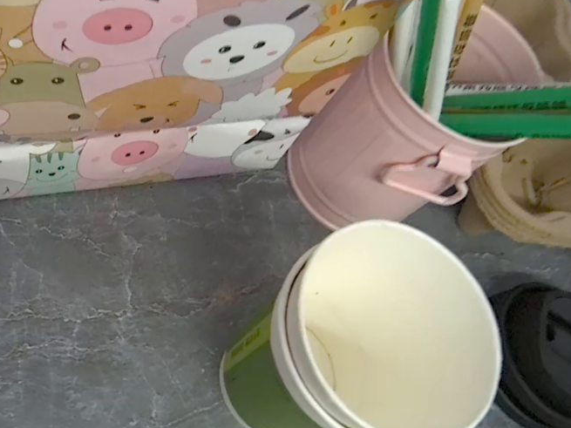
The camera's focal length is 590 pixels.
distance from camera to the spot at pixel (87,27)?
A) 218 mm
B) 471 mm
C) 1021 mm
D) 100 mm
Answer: A
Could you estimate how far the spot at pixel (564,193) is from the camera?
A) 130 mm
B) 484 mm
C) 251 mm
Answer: B
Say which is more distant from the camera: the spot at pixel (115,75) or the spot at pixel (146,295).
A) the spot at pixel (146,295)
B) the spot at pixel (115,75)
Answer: A
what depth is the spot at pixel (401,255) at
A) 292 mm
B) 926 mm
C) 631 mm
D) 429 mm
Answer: A
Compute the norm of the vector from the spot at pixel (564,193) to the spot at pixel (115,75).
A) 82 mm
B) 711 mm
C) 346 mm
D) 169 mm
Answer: C
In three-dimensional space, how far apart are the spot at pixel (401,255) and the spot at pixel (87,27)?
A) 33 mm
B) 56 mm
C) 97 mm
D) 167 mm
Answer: D
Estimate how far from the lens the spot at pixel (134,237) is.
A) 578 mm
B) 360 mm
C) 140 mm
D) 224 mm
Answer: B
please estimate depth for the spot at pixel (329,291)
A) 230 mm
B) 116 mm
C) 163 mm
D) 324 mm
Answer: D
